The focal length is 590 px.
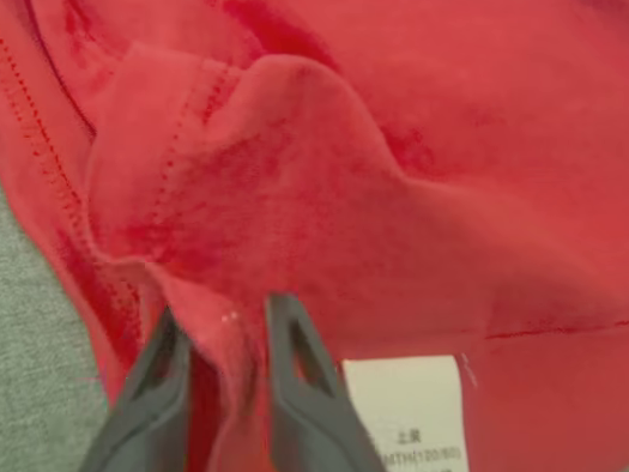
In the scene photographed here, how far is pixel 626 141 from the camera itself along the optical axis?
0.192 metres

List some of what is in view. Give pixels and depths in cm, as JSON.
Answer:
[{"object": "label", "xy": [413, 433], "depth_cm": 12.6}]

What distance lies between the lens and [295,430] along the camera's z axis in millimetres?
75

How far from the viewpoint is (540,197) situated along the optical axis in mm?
177

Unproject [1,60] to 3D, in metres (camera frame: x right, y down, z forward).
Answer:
(-0.073, -0.042, 0.130)

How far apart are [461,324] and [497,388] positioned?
0.77 inches

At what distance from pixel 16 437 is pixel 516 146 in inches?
5.97

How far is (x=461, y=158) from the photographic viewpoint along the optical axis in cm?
17.2

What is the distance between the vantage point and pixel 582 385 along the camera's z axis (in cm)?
15.6

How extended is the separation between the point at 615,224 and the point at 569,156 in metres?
0.024

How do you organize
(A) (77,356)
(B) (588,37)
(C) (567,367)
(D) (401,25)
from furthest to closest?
(B) (588,37) → (D) (401,25) → (C) (567,367) → (A) (77,356)

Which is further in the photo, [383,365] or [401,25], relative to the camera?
[401,25]

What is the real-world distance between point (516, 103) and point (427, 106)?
0.029 m

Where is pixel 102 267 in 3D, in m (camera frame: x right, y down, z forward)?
(-0.045, 0.007, 0.119)

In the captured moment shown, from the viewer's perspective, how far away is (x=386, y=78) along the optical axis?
0.550 feet

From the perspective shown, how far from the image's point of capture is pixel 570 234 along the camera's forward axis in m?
0.172

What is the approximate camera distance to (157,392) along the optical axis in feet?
0.258

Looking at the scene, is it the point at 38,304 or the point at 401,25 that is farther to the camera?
the point at 401,25
